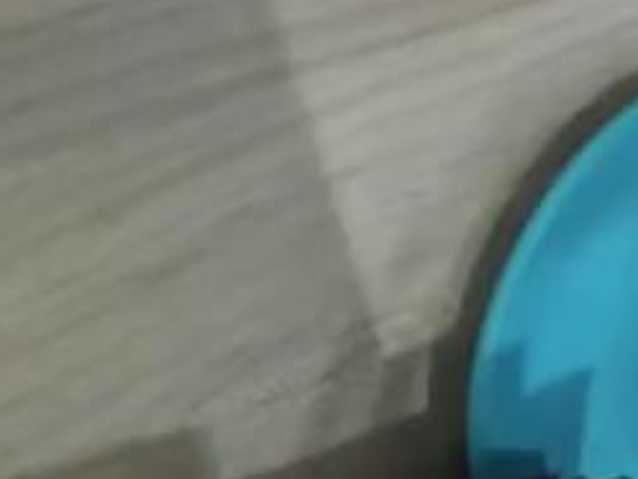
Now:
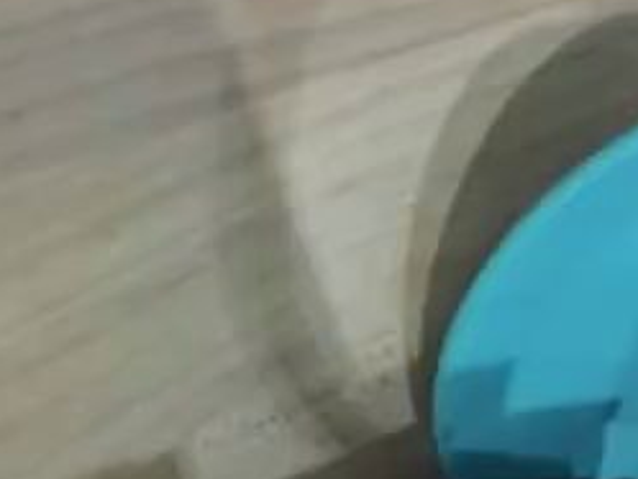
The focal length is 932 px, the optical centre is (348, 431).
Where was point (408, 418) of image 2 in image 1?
[414, 403]
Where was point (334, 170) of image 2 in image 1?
[334, 158]
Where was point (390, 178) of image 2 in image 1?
[392, 165]
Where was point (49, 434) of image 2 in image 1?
[59, 406]
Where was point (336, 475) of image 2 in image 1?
[343, 453]
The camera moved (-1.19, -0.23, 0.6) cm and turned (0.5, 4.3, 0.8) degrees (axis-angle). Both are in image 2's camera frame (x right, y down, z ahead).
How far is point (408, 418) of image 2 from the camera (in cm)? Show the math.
Same point in image 1: (414, 403)
Lens distortion: small
Without the rotation = (414, 403) rotated by (-0.5, -4.3, -0.8) degrees = (344, 411)
Shift in x = 344 - 408 = -64 px
Pixels from centre = 344 - 348 = -4 px
Depth = (focal length * move right - pixels from centre * move ahead) / shift = (932 * (-1.19) - (-4) * 0.6) / (-64) = (-1109.08 - (-2.4)) / (-64) = -1106.68 / (-64) = 17.3 cm
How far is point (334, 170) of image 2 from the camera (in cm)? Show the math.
Same point in image 1: (334, 158)
Lens distortion: small
Without the rotation = (334, 158) rotated by (-0.5, -4.3, -0.8) degrees = (260, 166)
Shift in x = 260 - 334 = -74 px
Pixels from centre = 260 - 348 = -88 px
Depth = (focal length * move right - pixels from centre * move ahead) / shift = (932 * (-1.19) - (-88) * 0.6) / (-74) = (-1109.08 - (-52.8)) / (-74) = -1056.28 / (-74) = 14.3 cm
